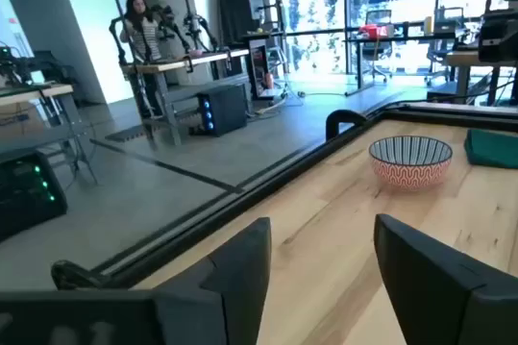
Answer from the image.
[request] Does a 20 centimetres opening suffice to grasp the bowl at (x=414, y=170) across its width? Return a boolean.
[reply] True
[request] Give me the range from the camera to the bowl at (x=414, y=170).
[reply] 17.3 inches
